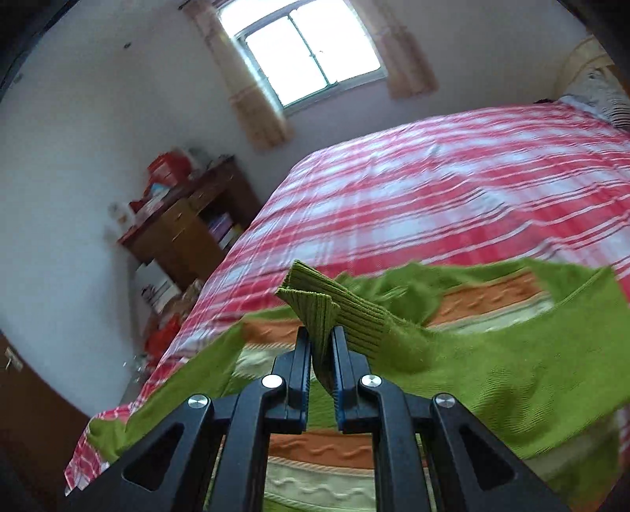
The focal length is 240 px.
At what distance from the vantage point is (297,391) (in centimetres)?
7.2

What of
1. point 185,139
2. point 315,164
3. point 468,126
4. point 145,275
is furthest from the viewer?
point 185,139

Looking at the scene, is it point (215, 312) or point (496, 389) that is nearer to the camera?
point (496, 389)

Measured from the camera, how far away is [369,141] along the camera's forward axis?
90.3cm

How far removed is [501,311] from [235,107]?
7.135 feet

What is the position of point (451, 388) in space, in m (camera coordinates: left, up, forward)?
(-0.100, -0.089, 0.146)

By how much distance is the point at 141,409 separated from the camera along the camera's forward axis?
23.9 cm

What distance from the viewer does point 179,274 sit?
146.7 centimetres

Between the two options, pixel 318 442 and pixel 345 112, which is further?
pixel 345 112

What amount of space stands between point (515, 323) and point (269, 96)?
2097 mm

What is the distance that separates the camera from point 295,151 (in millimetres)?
1909

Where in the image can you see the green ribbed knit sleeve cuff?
(335,311)

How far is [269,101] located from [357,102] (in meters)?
0.70

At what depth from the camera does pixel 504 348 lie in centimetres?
14.0

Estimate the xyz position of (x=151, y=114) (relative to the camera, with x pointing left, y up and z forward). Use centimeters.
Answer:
(166.9, 157.0, 161.9)

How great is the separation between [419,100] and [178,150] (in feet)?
6.82

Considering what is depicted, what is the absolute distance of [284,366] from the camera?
0.09 m

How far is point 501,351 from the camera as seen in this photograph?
0.14 meters
